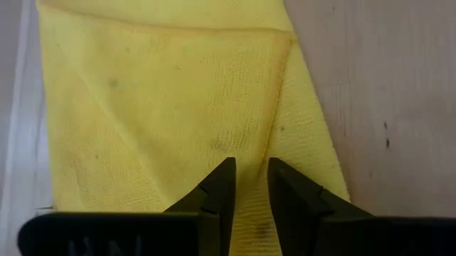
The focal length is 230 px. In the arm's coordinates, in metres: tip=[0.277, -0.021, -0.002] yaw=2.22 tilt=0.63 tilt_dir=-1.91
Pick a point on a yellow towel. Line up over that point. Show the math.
Yellow towel: pixel (179, 107)
Spot straight below the gripper: (253, 170)
Error right in the picture ≈ -0.043 m
Error up in the picture ≈ 0.036 m
Picture right, in the arm's axes = (cos(yaw), sin(yaw)) = (cos(2.22), sin(2.22)) = (-0.605, 0.797)
Picture up, in the arm's axes = (-sin(yaw), cos(yaw)) = (-0.797, -0.605)
Move = error right · picture right + error up · picture up = -0.043 · (-0.605, 0.797) + 0.036 · (-0.797, -0.605) = (-0.003, -0.056) m
Target = tip + move = (0.277, -0.021) + (-0.003, -0.056) = (0.274, -0.077) m
Length of the move = √((-0.003)² + (-0.056)²) = 0.056 m
Lined up already (within 0.02 m)? 0.056 ≥ 0.02, so no
